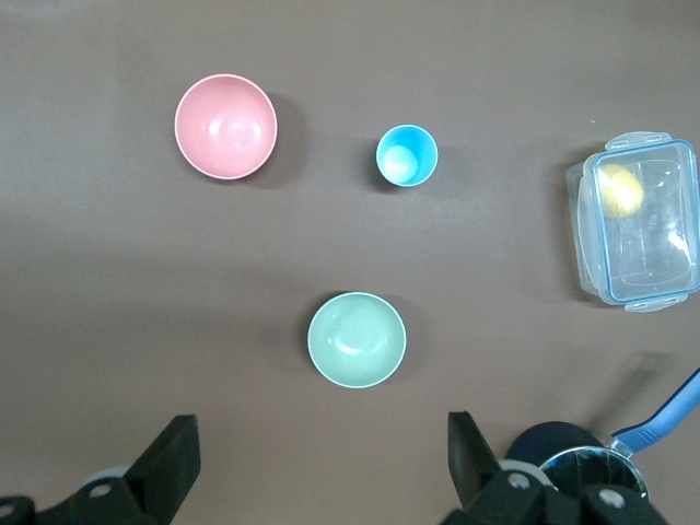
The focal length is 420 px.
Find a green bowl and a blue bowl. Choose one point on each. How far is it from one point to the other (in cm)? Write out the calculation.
Green bowl: at (356, 330), depth ≈ 62.4 cm
Blue bowl: at (407, 150), depth ≈ 60.1 cm
Gap across the image ≈ 27.0 cm
Depth gap = 62.4 - 60.1 = 2.3 cm
Total distance = sqrt(gap across the image^2 + depth gap^2) = sqrt(27.0^2 + 2.3^2) = 27.1 cm
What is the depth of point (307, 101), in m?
0.60
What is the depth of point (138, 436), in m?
0.65
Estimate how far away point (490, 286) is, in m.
0.62
